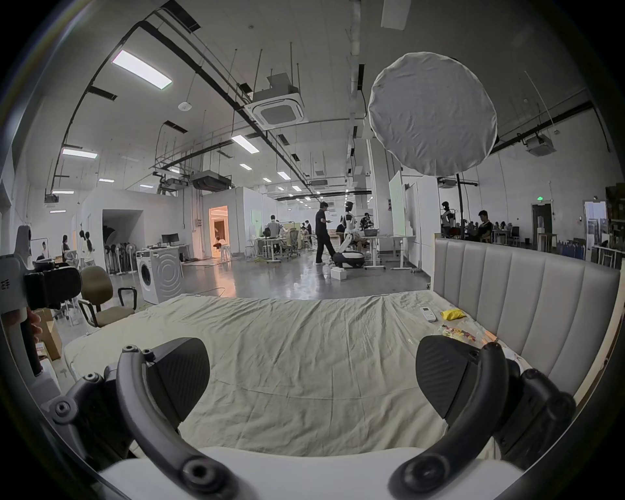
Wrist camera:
Q: Estimate the camera's range to the spot at pixel (238, 271).
A) 9.56 m
B) 19.56 m
C) 4.67 m
A: C
Q: Give me the range from the camera to the spot at pixel (428, 225).
A) 2.70 m
B) 1.33 m
A: A
Q: What distance separates the spot at pixel (160, 305) from the camera?
A) 1.03 m
B) 0.62 m
A: A
Q: Between the spot at pixel (428, 225) and the spot at pixel (382, 266), what's the distance?
A) 0.69 m
B) 0.33 m
C) 0.15 m
D) 1.47 m
A: D
Q: At what distance from the camera does the spot at pixel (382, 266) appear?
A) 3.88 m
B) 1.87 m
A: A
